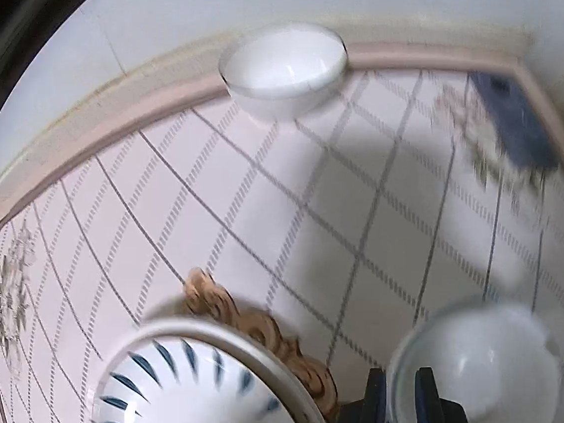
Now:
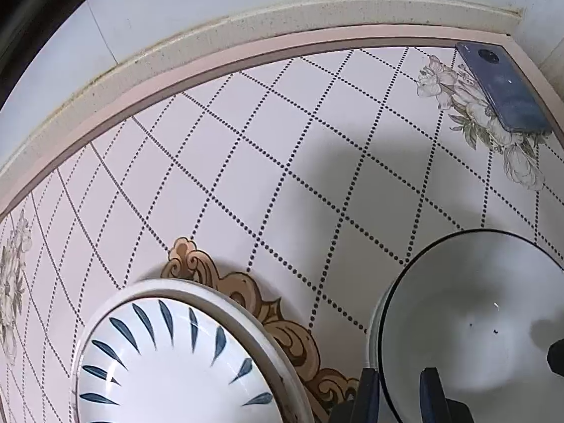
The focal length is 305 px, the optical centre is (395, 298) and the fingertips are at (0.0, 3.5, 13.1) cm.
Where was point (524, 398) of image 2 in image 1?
[511, 420]
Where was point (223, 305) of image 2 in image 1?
[244, 345]
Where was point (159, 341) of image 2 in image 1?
[182, 377]
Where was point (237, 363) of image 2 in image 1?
[260, 399]
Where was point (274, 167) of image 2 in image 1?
[289, 202]
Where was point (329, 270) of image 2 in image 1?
[347, 311]
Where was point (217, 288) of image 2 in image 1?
[238, 327]
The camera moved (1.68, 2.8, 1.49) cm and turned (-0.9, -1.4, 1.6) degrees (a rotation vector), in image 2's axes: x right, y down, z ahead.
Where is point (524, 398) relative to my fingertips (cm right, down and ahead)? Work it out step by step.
Match in image 1: (511, 420)
Lens distortion: too large to triangulate
Depth by eye ~ 18.7 cm
Right of the camera ~ 8.8 cm
Down from the camera ~ 6.9 cm
Offset = (right, down, depth) - fingertips = (8.8, 6.9, 18.7) - (0.0, 3.5, 13.1) = (8.8, 3.4, 5.6) cm
Would closing now pinch that exact spot? no
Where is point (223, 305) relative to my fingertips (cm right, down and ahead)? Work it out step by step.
Match in image 1: (244, 345)
Lens distortion: too large to triangulate
Depth by eye ~ 16.1 cm
Right of the camera ~ -10.3 cm
Down from the camera ~ 0.4 cm
Offset = (right, down, depth) - fingertips = (-10.3, 0.4, 16.1) - (0.0, 3.5, 13.1) = (-10.3, -3.1, 3.0) cm
Would closing now pinch that exact spot? no
